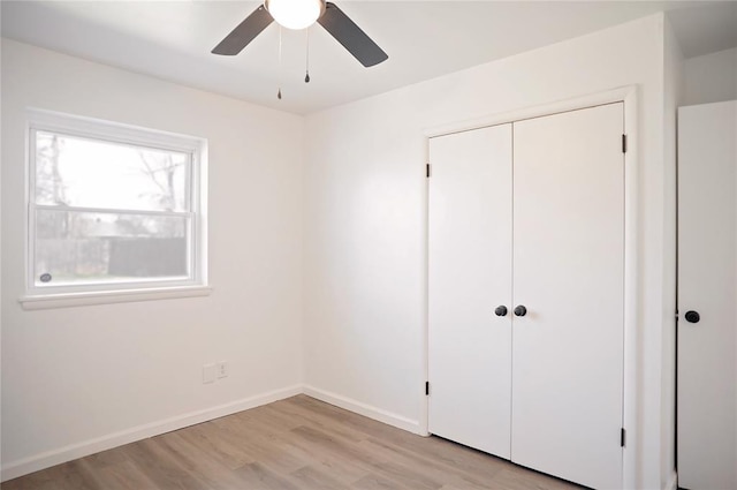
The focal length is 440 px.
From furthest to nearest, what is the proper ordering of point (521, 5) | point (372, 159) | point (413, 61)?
point (372, 159) → point (413, 61) → point (521, 5)

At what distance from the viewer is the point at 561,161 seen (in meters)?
2.48

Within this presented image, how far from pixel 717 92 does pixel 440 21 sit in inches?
67.8

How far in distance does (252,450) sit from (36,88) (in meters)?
2.60

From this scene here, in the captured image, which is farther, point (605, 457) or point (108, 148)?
point (108, 148)

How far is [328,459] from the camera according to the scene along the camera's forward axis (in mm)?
2746

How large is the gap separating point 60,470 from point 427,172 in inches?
116

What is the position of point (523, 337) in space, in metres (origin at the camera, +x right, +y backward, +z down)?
(0.93, -2.62, 0.55)

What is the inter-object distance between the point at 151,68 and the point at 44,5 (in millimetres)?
796

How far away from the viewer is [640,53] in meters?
2.21

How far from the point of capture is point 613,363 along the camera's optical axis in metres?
2.30

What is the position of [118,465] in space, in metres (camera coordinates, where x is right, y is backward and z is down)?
(-1.52, -2.64, 1.33)

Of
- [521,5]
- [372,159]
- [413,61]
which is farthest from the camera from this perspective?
[372,159]

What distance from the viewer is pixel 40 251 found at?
2.71m

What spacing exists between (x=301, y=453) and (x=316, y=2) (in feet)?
8.39

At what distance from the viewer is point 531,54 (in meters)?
2.59

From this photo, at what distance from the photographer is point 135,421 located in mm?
2980

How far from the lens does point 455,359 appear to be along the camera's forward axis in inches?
116

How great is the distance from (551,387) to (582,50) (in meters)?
1.90

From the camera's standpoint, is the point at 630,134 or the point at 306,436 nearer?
the point at 630,134

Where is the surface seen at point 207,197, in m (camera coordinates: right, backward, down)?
(-1.24, -3.38, -0.37)

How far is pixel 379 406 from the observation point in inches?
133

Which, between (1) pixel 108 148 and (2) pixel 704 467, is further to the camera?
(1) pixel 108 148
